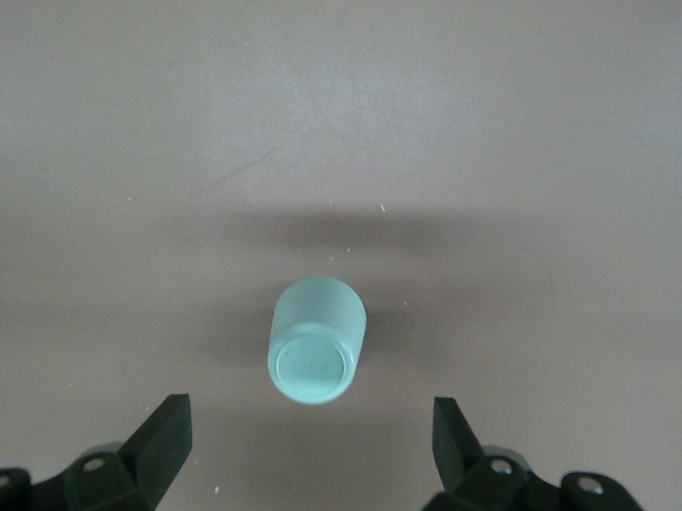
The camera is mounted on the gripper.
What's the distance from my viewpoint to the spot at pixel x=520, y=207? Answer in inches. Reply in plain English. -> In camera coordinates, the spot at pixel x=520, y=207 has a depth of 12.6 in.
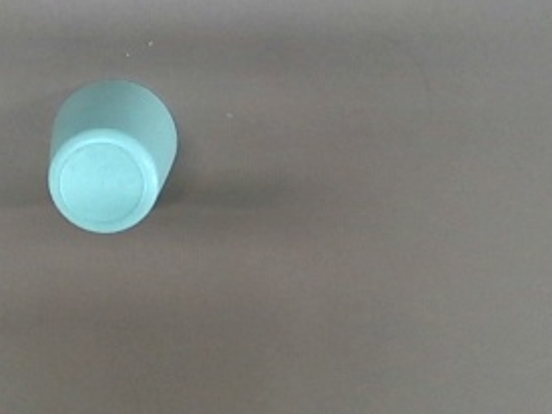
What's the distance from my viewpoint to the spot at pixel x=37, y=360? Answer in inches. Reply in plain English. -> In camera coordinates, the spot at pixel x=37, y=360 has a depth of 20.3 in.
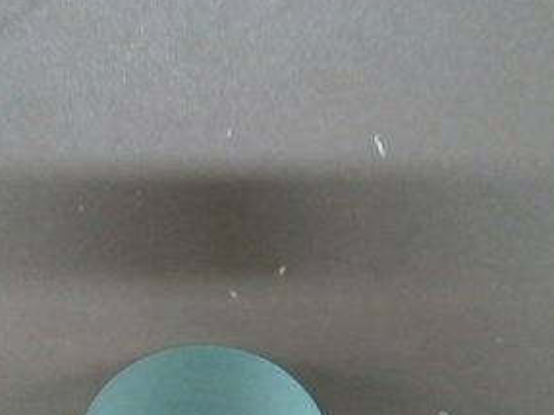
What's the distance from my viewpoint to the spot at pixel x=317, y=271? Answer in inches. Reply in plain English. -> In camera coordinates, the spot at pixel x=317, y=271 has a depth of 8.3 in.
